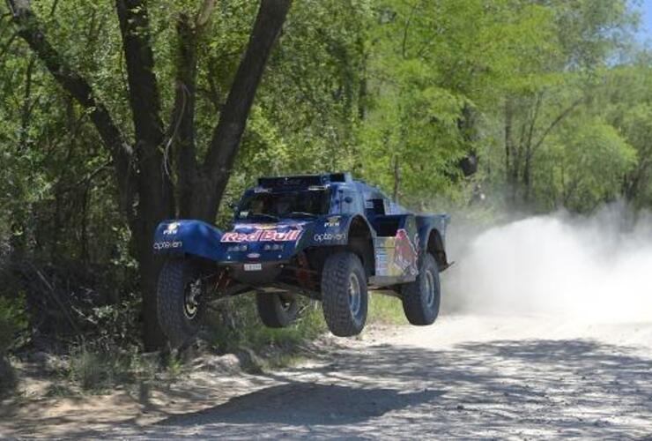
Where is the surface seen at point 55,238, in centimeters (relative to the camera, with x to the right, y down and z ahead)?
(-446, 30, 3086)

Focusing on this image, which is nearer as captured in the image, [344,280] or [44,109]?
[344,280]

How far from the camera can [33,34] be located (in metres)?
25.8

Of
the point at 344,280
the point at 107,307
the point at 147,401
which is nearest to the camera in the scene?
the point at 344,280

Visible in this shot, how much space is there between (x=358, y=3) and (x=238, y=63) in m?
2.62

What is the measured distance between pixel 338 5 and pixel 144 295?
631 cm

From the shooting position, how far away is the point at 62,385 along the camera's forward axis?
2430 cm

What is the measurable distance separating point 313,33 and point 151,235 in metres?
5.32

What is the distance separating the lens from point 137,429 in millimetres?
20656

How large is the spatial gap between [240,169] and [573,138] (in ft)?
156

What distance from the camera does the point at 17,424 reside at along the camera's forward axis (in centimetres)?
2153

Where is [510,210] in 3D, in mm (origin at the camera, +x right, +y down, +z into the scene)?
(7634, -419, 77250)

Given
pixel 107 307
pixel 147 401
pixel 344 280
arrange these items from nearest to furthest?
pixel 344 280 < pixel 147 401 < pixel 107 307

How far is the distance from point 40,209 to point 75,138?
4.23 feet

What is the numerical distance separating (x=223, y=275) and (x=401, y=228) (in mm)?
2965

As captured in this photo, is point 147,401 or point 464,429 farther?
point 147,401

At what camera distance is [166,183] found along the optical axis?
27.8 m

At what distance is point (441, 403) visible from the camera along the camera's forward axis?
23547 millimetres

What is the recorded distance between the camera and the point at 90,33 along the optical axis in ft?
94.4

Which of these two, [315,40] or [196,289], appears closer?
[196,289]

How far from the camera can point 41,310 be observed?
92.4ft

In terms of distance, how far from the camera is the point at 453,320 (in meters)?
48.0

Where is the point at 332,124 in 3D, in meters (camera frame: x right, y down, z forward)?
(0.12, -1.76, 34.37)
